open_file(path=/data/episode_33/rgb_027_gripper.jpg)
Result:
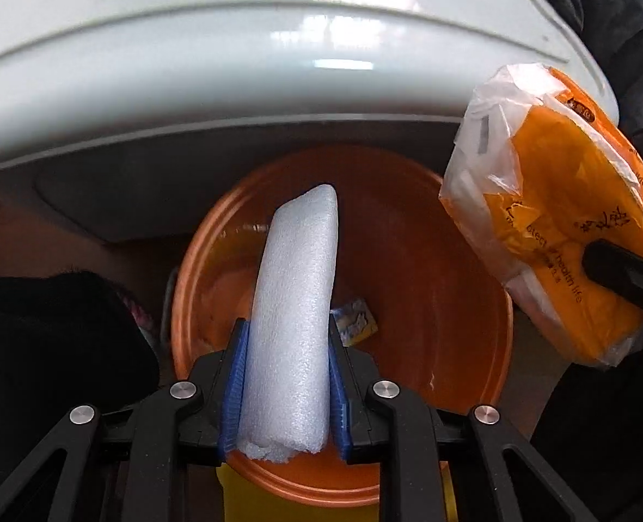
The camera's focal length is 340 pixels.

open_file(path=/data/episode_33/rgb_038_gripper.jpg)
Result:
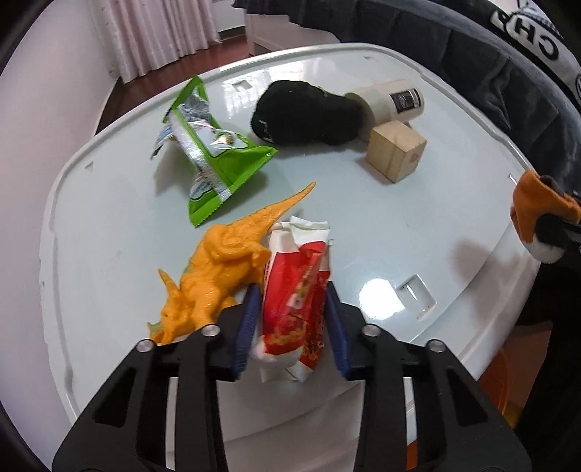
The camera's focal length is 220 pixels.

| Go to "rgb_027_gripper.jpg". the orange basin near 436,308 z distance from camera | 11.9 in |
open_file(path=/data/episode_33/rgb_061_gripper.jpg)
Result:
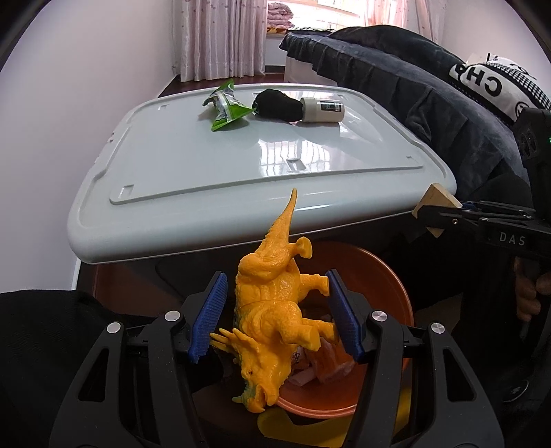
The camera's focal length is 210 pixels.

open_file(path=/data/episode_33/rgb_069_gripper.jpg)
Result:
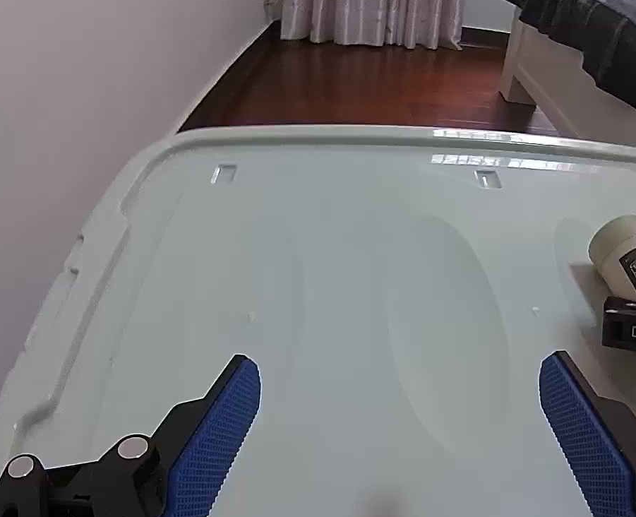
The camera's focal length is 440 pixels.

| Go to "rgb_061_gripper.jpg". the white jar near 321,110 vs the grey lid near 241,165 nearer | the grey lid |
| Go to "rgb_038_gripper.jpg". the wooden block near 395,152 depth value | 5.6 in |
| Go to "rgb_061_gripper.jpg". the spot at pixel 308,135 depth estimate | 12.5 in |
